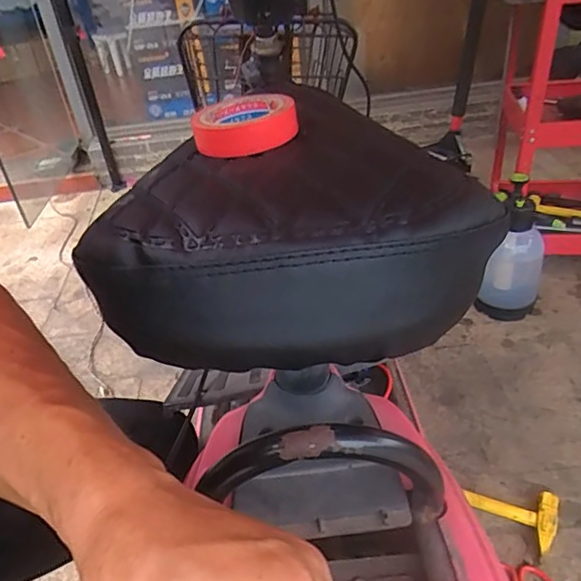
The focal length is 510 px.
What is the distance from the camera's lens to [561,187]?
5.541 ft

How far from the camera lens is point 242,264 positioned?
199 mm

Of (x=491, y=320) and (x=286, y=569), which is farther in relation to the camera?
(x=491, y=320)

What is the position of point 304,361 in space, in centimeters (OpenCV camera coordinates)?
(0.6, 3.0, 21.3)

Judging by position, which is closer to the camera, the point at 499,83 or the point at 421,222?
the point at 421,222

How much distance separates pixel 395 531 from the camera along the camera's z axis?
1.030 feet

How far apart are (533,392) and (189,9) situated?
5.143 ft

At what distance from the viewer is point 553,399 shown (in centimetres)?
105.4

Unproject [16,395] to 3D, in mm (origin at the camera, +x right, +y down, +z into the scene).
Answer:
(-118, 45, 221)

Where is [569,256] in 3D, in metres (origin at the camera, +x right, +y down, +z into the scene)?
(0.802, -0.097, 1.472)

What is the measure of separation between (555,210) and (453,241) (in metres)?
1.510

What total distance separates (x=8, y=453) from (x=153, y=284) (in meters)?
0.095

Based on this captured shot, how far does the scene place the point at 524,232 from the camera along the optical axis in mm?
1201

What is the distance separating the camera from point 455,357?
1.177m

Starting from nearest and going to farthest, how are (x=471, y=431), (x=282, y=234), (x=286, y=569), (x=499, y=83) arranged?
1. (x=286, y=569)
2. (x=282, y=234)
3. (x=471, y=431)
4. (x=499, y=83)

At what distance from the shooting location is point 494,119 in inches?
90.20

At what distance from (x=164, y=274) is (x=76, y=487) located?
0.286ft

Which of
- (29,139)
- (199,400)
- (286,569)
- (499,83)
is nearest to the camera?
(286,569)

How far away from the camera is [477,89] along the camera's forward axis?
2498 mm

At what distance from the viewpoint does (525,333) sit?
4.026ft

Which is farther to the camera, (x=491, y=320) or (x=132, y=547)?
(x=491, y=320)

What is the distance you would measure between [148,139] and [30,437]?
6.227 feet

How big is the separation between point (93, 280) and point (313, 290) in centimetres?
11.2
